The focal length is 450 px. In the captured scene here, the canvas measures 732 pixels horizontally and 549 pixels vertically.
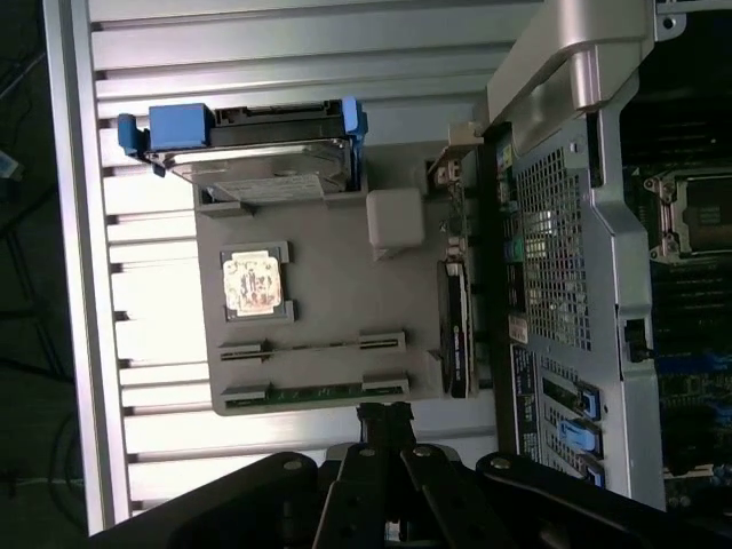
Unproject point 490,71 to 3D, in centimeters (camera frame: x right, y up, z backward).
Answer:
(10.4, 17.4, -37.2)

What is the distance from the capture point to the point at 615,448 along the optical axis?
0.213 metres

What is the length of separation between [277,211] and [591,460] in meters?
0.274

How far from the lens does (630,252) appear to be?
203 millimetres

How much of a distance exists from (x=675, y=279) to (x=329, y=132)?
30.5 centimetres

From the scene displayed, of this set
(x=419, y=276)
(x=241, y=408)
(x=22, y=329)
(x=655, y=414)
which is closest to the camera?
(x=655, y=414)

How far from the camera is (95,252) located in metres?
0.369

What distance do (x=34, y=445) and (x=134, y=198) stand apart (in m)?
1.158

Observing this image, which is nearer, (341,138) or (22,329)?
(341,138)

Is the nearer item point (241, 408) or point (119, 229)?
point (241, 408)

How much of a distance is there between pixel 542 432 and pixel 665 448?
3.97 inches

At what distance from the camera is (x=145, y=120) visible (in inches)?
14.58

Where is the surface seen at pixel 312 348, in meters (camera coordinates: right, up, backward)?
(-0.041, -0.054, -0.360)

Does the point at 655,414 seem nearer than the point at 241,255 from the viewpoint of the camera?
Yes

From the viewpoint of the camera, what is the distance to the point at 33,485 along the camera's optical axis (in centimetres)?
117.7

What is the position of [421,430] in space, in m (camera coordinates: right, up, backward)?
(0.047, -0.124, -0.369)

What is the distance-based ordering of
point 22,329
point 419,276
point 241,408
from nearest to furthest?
point 241,408 → point 419,276 → point 22,329

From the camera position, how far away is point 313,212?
0.362 meters

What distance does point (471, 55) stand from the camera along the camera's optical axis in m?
0.372

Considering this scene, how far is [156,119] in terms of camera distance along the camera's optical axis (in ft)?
0.693

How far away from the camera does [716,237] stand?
35.2 centimetres

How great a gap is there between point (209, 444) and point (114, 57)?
33.0cm

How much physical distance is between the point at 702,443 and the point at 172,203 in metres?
0.470
